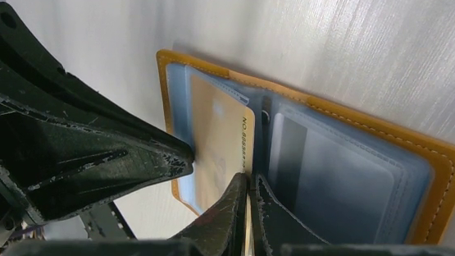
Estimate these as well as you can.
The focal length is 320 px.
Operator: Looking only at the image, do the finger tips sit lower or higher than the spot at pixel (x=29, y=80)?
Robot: lower
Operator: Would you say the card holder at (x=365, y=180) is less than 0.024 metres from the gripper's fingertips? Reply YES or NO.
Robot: NO
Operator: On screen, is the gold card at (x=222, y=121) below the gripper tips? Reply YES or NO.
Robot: NO
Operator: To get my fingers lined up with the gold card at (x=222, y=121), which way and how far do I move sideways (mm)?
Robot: 13 millimetres to the left
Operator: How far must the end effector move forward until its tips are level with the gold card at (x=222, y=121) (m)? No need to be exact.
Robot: 0.02 metres
